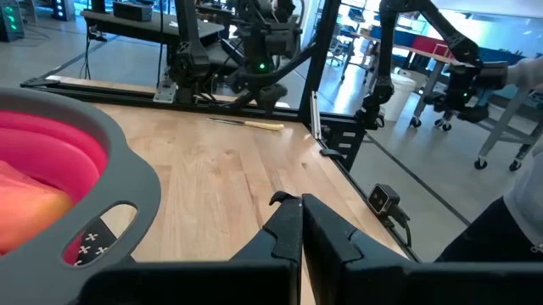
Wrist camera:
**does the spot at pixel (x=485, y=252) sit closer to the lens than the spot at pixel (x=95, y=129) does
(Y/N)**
N

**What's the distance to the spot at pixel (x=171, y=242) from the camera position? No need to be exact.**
Approximately 38 centimetres

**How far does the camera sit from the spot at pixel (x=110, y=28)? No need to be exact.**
Approximately 110 centimetres

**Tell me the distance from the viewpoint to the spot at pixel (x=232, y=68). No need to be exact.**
Approximately 114 centimetres

